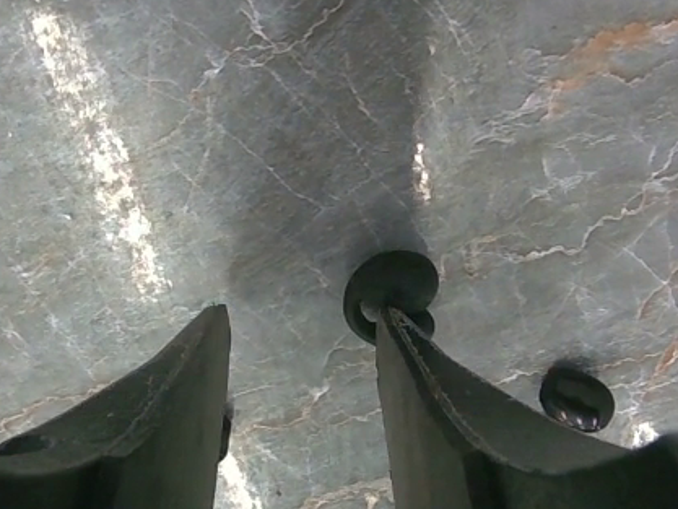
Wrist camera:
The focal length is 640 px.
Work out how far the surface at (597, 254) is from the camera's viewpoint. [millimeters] 159 mm.
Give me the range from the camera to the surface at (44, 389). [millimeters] 171 mm.
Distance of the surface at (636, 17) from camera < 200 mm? Yes.
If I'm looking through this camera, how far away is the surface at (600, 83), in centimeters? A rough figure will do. 14 cm.
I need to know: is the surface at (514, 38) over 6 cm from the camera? Yes.
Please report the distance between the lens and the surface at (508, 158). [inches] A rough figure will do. 6 in.
